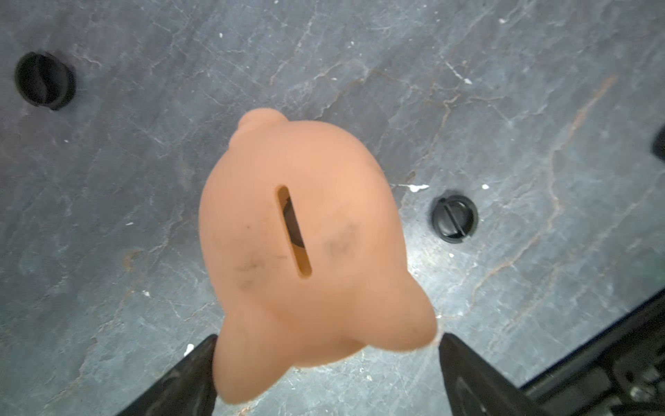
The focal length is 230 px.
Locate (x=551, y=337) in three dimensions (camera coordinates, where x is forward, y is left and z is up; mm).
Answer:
(199, -190, -102)

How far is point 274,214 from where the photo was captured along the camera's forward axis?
8.5 centimetres

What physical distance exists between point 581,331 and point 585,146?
0.482 ft

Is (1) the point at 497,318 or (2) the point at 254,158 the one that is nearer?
(2) the point at 254,158

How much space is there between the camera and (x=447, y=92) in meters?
0.180

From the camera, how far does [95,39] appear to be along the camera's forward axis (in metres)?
0.169

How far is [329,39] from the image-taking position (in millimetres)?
174

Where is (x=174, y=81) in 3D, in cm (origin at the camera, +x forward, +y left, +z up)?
(17.3, 11.6, 9.0)

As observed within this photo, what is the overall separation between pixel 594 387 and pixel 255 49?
38.4cm

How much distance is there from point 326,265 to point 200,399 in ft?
0.199

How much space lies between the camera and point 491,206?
0.189 meters

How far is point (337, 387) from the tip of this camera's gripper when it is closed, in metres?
0.135

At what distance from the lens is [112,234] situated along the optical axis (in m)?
0.180

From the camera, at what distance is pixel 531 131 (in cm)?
18.5

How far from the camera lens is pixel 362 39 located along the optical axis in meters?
0.175

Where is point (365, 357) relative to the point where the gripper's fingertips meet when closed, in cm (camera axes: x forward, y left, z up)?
(10.0, -3.0, -6.5)

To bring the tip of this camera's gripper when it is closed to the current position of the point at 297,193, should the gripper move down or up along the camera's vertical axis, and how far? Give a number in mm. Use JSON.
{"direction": "up", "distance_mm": 56}

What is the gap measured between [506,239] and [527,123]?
8.8 centimetres

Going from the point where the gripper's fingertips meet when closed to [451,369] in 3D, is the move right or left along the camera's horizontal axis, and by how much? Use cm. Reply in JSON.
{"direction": "right", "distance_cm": 4.5}

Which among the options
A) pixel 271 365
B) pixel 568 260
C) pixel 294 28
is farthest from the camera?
pixel 568 260

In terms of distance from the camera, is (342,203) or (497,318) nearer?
(342,203)

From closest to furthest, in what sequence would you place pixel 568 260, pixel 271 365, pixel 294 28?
1. pixel 271 365
2. pixel 294 28
3. pixel 568 260

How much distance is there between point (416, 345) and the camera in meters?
0.078

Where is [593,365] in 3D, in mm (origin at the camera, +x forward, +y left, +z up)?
(201, -228, -125)

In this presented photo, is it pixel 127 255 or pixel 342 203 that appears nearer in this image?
pixel 342 203

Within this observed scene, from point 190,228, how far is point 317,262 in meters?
0.143

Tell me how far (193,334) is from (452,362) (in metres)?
0.192
